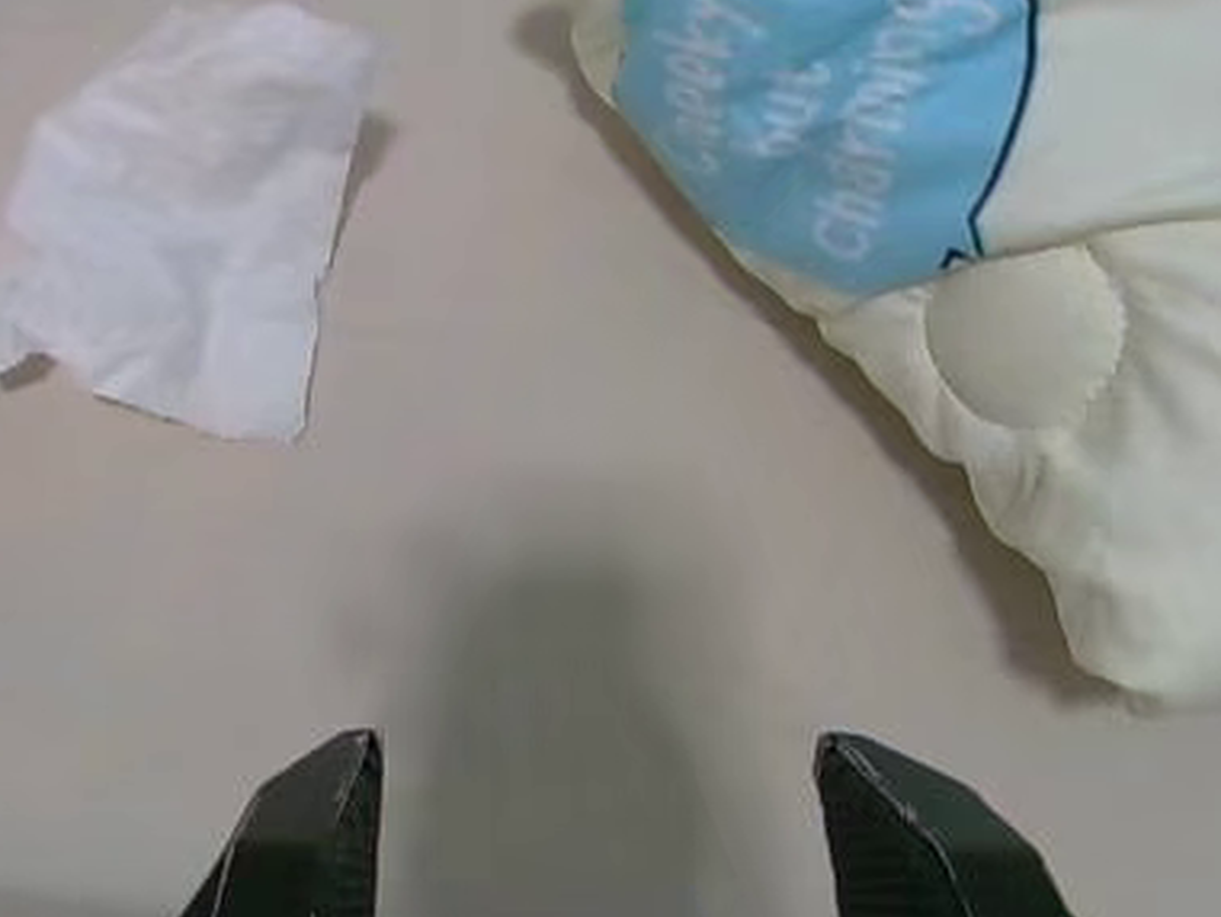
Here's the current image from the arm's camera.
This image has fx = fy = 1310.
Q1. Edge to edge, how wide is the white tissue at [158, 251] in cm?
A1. 7.6 cm

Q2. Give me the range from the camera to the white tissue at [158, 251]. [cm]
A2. 30.3 cm

